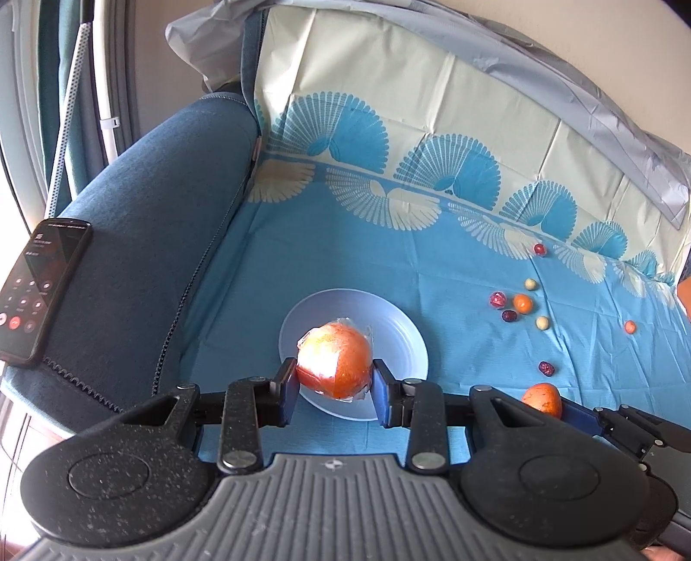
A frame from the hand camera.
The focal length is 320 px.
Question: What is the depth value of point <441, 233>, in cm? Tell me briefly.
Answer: 63.9 centimetres.

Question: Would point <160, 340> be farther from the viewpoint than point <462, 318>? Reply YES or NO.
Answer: NO

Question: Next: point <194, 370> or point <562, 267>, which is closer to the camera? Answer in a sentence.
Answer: Point <194, 370> is the nearer one.

